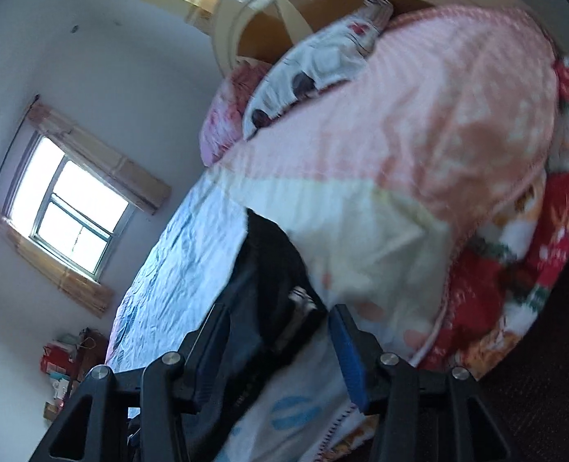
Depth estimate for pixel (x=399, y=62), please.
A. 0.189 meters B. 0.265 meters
B
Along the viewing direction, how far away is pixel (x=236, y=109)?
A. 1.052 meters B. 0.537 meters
A
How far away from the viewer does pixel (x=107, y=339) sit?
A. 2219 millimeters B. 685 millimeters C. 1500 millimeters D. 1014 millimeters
A
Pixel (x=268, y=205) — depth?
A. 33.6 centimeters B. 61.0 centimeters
A
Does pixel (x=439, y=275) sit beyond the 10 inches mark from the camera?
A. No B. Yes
A
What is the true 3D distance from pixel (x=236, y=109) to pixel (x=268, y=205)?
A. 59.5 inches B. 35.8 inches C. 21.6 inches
B
